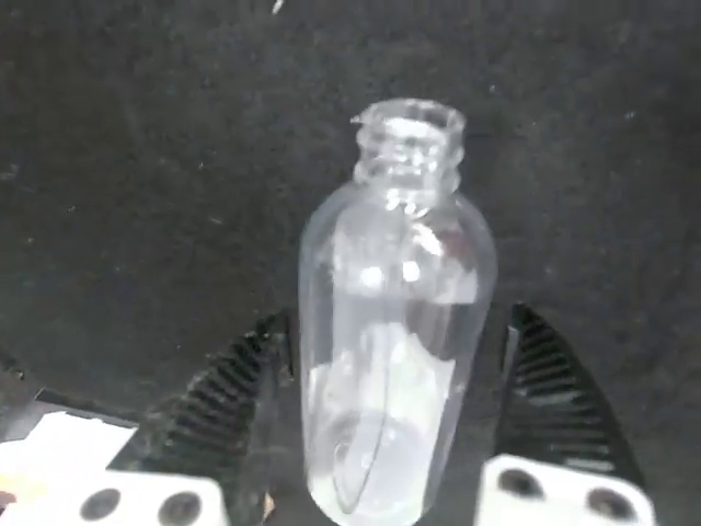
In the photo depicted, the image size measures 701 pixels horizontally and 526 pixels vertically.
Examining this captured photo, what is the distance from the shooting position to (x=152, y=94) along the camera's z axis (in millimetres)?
114

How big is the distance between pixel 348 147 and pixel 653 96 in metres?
0.06

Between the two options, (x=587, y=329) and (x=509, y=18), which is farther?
(x=587, y=329)

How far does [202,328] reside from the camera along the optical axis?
15.3 cm

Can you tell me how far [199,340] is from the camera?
156 mm

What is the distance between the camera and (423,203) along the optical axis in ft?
0.36

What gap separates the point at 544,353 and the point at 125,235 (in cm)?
11.1

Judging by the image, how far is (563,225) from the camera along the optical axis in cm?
11.8

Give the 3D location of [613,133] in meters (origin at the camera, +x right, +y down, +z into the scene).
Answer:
(0.057, -0.026, 0.105)

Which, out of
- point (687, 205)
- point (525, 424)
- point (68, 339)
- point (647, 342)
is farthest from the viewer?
point (68, 339)

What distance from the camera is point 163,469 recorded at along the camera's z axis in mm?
83

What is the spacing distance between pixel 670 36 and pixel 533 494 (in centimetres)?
8.7

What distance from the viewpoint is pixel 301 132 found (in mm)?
114

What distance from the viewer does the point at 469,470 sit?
17.4 cm

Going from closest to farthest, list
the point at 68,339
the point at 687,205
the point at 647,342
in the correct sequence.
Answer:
the point at 687,205
the point at 647,342
the point at 68,339

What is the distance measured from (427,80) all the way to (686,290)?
0.273 ft

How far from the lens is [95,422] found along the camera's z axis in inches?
7.31

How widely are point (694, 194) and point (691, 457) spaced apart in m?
0.10

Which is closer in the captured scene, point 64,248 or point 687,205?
point 687,205

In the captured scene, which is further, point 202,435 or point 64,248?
point 64,248

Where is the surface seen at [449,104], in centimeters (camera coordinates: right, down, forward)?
(2.2, -3.2, 10.6)

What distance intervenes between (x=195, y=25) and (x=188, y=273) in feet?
0.22

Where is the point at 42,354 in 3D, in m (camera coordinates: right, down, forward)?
(-0.103, 0.033, 0.170)
